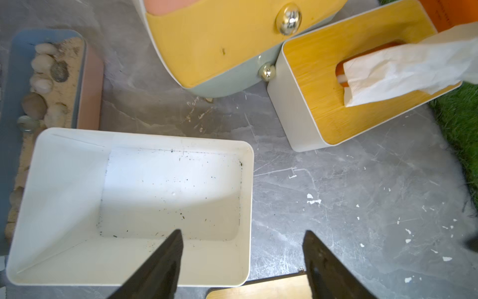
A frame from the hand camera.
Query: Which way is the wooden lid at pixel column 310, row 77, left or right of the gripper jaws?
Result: Right.
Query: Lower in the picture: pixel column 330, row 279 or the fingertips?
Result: Pixel column 330, row 279.
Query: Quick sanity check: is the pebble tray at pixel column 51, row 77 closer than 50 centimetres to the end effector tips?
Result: Yes.
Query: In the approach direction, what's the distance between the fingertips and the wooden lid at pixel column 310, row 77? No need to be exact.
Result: 6 inches.
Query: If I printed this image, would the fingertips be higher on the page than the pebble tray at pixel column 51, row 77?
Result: No.
